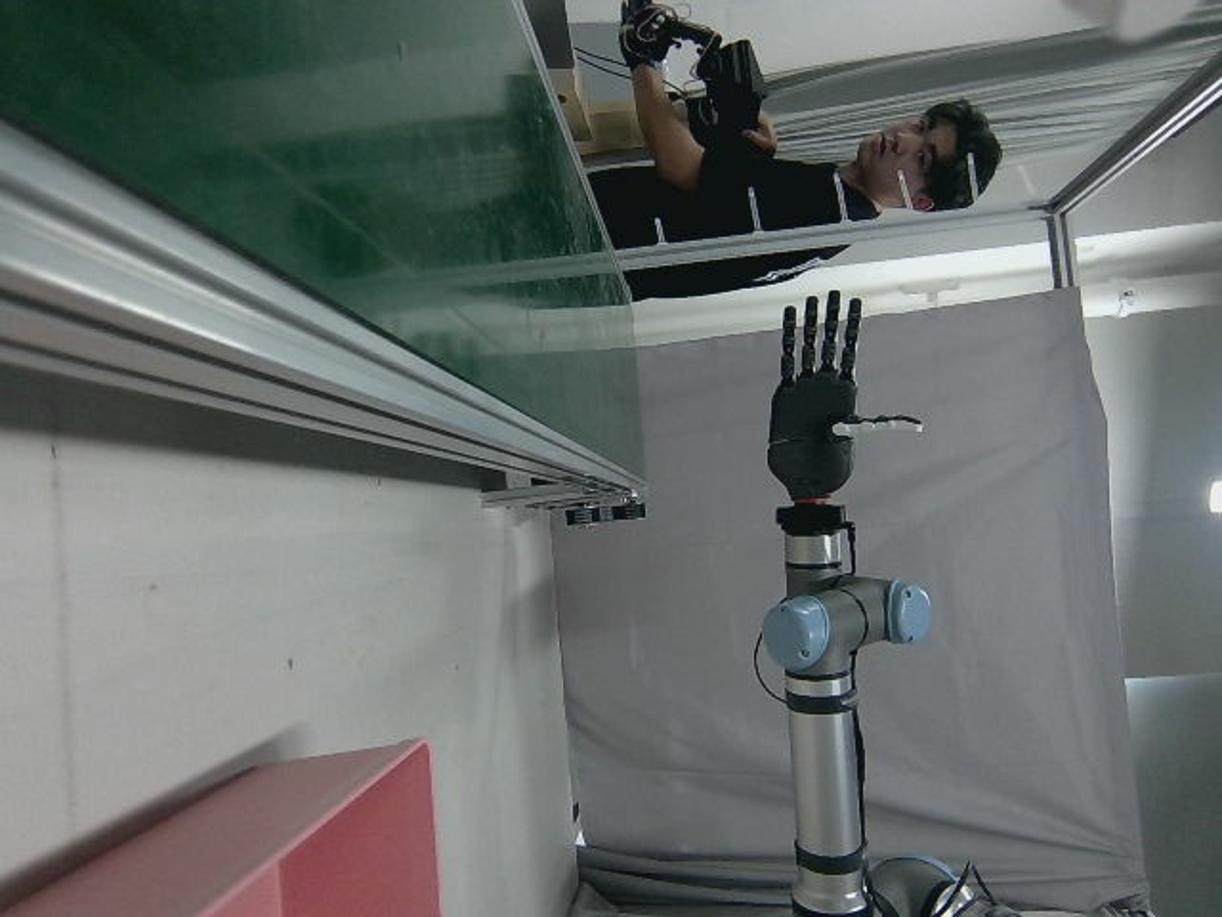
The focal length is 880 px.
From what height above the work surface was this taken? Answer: It's 29.1 cm up.
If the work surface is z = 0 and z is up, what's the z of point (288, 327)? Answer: It's 19.6 cm up.
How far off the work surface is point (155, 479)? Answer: Its height is 0.0 cm.
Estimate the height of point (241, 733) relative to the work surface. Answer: It's 0.0 cm up.
